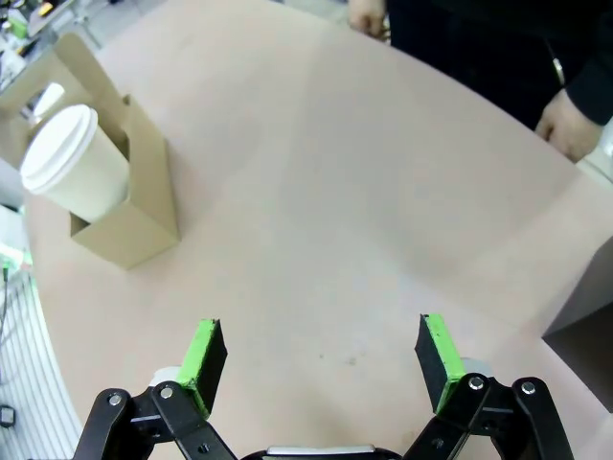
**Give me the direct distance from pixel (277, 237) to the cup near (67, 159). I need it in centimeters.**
Approximately 20.8 cm.

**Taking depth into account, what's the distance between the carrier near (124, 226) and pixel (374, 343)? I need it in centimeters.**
Approximately 25.6 cm.

